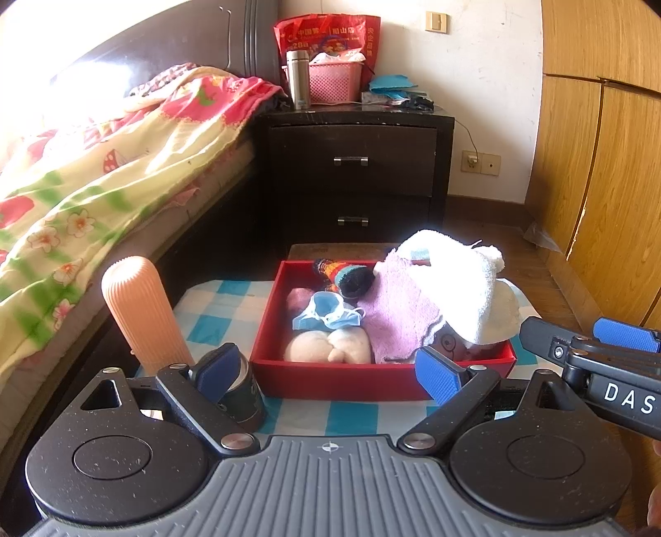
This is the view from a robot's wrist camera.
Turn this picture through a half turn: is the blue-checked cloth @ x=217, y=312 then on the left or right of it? right
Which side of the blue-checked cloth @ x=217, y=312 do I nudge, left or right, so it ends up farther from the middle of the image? right
